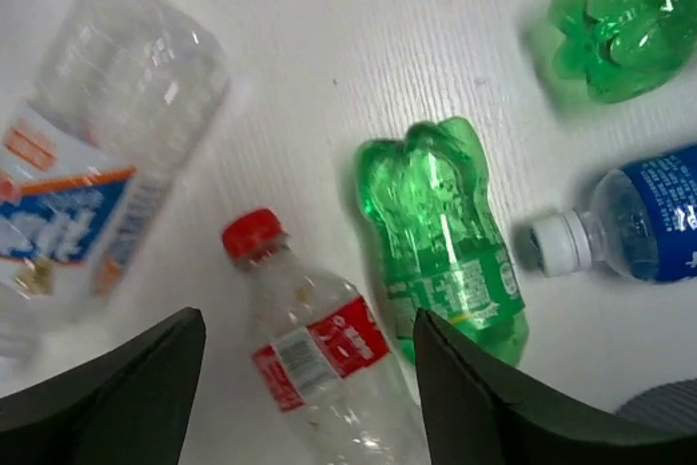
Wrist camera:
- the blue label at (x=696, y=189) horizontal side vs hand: right
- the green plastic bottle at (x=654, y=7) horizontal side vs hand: right
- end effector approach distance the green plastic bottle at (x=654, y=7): 140 millimetres
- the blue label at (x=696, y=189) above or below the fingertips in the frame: above
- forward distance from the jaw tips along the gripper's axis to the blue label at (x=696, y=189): 84 millimetres
